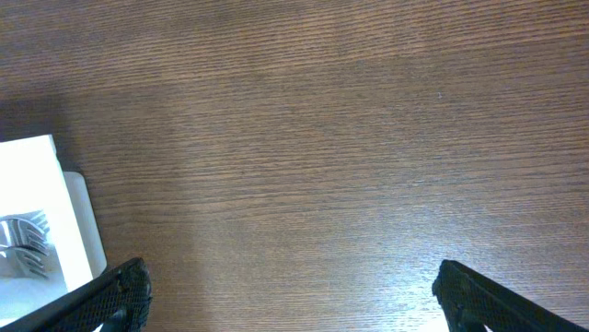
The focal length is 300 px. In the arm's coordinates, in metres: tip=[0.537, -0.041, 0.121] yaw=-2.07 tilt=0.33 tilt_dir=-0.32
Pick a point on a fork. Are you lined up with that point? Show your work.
Fork: pixel (21, 233)
Spot straight below the gripper: (303, 194)
Gap right in the image ≈ -0.220 m
Gap up in the image ≈ -0.033 m
Image right, in the arm's axes = (cos(yaw), sin(yaw)) = (cos(-2.07), sin(-2.07)) = (-0.479, -0.878)
Image up, in the arm's axes = (-sin(yaw), cos(yaw)) = (0.878, -0.479)
Move = gap right × image right + gap up × image up = -0.220 × (-0.479, -0.878) + (-0.033) × (0.878, -0.479) = (0.076, 0.209) m
Goal = tip + move = (0.537, -0.041) + (0.076, 0.209) = (0.613, 0.168) m
Length of the move = √(0.076² + 0.209²) = 0.222 m
Lined up (within 0.02 m)? 0.222 ≥ 0.02, so no
